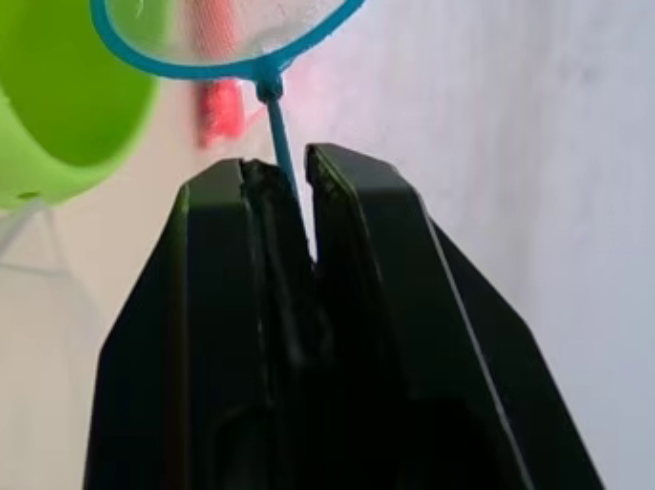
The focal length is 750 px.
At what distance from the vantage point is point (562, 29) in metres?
0.653

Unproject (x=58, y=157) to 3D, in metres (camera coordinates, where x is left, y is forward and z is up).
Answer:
(0.070, 0.188, 0.023)

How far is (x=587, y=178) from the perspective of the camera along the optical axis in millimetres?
693

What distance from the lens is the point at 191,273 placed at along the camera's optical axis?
0.215 ft

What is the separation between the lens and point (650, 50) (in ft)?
2.125

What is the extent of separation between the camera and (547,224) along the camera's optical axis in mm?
715

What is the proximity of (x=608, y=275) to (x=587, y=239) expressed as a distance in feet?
0.125

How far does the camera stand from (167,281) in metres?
0.066

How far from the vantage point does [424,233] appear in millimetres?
70

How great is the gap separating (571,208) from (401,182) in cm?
66.3

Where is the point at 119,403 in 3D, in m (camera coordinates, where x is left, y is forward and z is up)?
(0.017, 0.061, -0.013)

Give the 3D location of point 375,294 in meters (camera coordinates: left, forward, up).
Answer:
(-0.004, 0.064, -0.004)

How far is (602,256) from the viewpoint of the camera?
713mm

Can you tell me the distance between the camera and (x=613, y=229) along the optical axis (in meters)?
0.702
